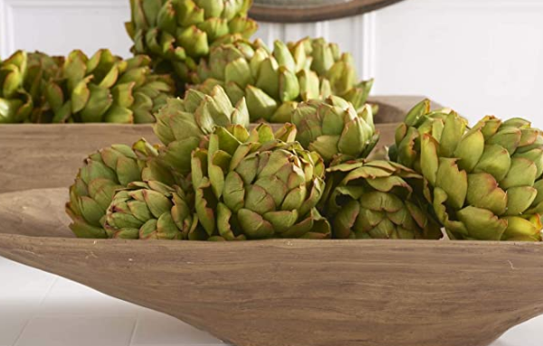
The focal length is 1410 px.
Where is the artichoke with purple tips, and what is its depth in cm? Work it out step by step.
Location: (257, 186)
Opposite edges: (192, 166), (326, 220)
Apparent span = sqrt((326 - 192)^2 + (220 - 166)^2) = 144 px
Real span: about 11.0 cm
Distance = focal length * real span / apparent span = 1410 * 11.0 / 144 = 107.7 cm
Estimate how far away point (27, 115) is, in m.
1.54
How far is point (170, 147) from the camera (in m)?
1.12
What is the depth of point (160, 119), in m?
1.13
